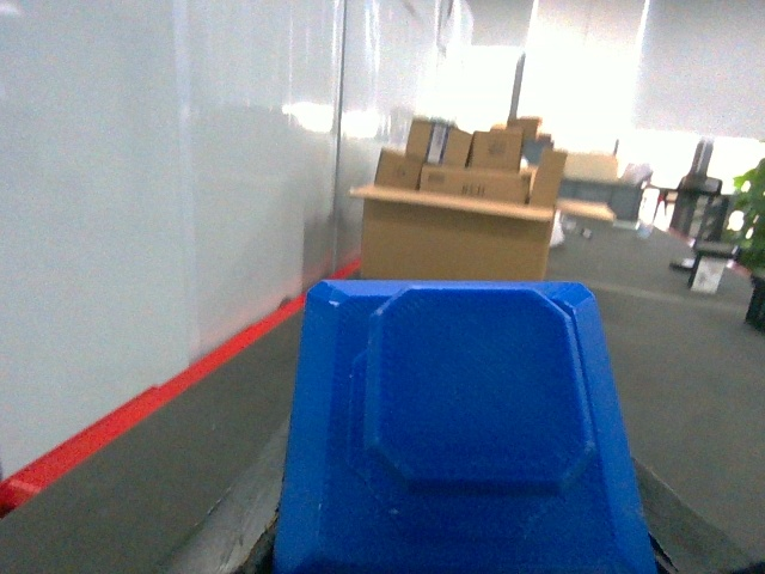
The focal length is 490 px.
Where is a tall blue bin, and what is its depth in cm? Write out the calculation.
Location: (458, 441)
Edges: (291, 427), (623, 427)
Span in the image = 623 - 291 = 332 px
Physical span ≈ 4.7 cm
Depth = focal length · physical span / span in the image = 490 · 4.7 / 332 = 6.9 cm
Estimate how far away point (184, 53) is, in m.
0.68
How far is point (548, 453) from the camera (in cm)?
6.4
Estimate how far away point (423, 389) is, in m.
0.07
